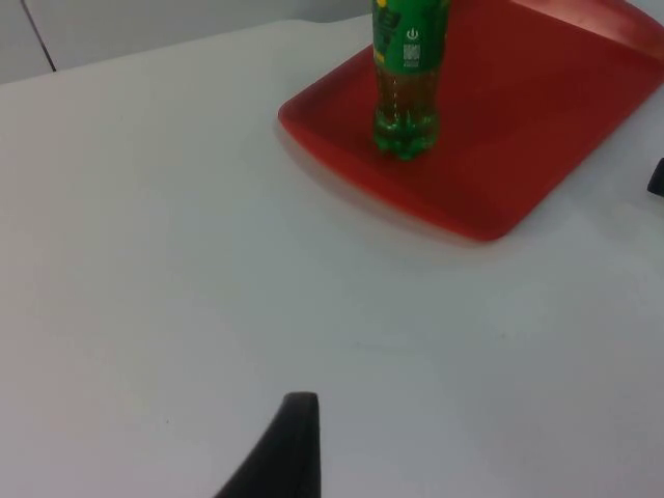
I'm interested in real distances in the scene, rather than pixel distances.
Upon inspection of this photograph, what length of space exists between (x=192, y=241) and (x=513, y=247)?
0.862 feet

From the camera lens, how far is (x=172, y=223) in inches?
21.56

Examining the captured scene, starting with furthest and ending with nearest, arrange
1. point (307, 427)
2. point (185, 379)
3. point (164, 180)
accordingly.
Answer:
1. point (164, 180)
2. point (185, 379)
3. point (307, 427)

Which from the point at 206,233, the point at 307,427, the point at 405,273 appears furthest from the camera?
the point at 206,233

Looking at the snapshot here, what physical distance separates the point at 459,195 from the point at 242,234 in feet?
0.616

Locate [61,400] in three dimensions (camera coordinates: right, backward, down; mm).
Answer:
(-190, -445, 97)

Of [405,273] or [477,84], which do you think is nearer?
[405,273]

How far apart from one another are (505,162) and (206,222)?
26.9 cm

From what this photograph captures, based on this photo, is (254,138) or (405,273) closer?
(405,273)

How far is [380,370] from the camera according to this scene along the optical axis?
0.446 metres

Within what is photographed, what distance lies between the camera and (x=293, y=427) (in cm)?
9.9

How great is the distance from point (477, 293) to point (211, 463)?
0.746 feet

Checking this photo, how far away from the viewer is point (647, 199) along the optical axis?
53.5 centimetres

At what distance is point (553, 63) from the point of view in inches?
25.93

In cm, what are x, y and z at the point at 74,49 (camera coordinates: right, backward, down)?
(-27.9, -68.5, -22.6)

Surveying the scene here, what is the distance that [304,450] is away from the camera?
0.300 ft

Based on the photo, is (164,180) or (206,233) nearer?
(206,233)

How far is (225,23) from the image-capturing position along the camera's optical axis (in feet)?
2.367

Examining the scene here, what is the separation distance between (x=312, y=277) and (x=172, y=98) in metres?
0.284

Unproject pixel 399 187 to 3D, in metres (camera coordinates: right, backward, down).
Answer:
(0.053, -0.522, -0.060)

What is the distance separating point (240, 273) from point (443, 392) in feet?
0.609

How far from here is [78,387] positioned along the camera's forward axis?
451 millimetres

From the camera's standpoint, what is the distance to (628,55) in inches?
26.02
